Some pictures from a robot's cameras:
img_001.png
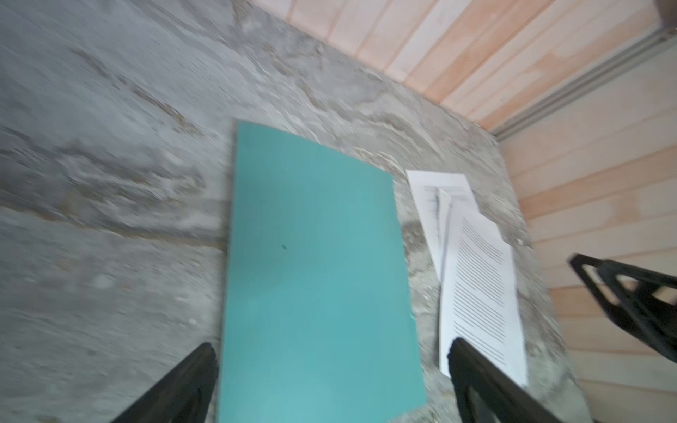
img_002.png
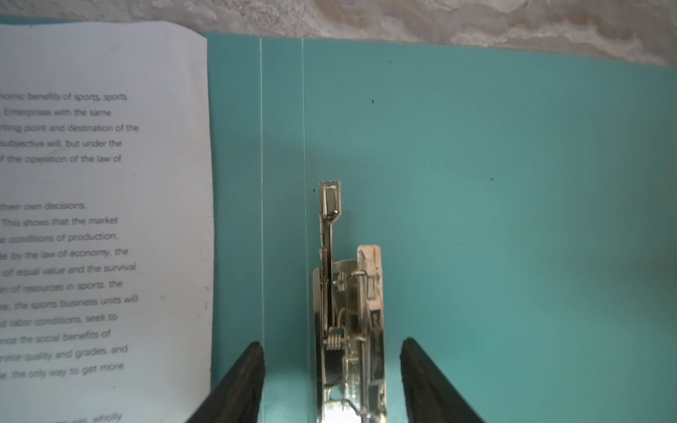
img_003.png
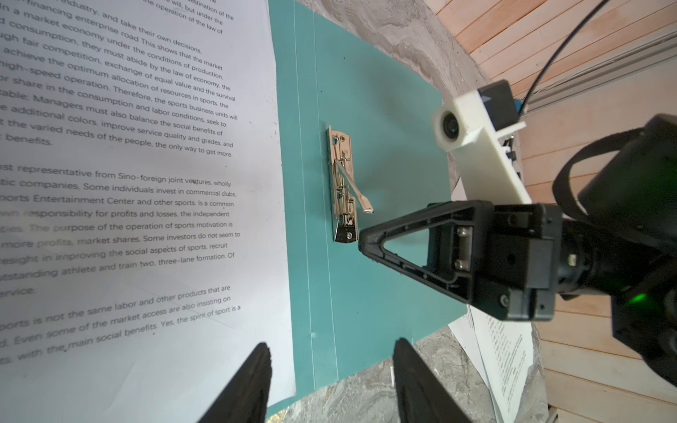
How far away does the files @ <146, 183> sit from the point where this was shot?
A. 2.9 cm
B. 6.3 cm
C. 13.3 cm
C. 13.3 cm
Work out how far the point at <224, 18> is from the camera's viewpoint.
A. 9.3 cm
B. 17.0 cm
B. 17.0 cm
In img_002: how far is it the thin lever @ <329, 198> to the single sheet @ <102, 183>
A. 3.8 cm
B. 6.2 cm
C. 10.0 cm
C. 10.0 cm
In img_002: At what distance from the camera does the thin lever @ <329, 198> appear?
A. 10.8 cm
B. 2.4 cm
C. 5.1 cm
A. 10.8 cm
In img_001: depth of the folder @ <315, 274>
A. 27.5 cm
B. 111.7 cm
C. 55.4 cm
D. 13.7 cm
A. 27.5 cm
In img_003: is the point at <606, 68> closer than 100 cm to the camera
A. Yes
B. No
A. Yes
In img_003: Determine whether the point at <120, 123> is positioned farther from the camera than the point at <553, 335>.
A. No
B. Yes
A. No
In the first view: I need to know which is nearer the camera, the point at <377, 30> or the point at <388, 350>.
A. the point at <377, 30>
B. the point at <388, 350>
B. the point at <388, 350>
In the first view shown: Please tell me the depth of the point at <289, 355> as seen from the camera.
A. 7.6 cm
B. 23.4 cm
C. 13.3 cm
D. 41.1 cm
B. 23.4 cm
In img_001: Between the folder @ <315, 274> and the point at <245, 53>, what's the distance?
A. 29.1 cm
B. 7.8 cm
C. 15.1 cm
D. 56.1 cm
A. 29.1 cm
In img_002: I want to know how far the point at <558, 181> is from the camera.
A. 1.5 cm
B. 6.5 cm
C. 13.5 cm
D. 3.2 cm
C. 13.5 cm
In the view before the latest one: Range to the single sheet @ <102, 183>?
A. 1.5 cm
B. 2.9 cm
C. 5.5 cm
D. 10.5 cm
D. 10.5 cm
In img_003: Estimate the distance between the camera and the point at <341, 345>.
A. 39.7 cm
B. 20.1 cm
B. 20.1 cm
